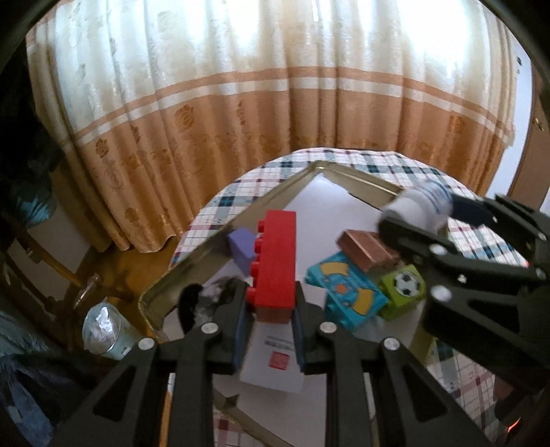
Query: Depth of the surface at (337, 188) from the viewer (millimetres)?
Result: 284
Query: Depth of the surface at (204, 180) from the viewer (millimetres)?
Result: 707
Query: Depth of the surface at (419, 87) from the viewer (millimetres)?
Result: 367
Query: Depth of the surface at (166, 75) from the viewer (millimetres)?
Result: 411
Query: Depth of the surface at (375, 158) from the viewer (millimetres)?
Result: 367
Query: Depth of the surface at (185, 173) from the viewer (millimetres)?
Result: 638
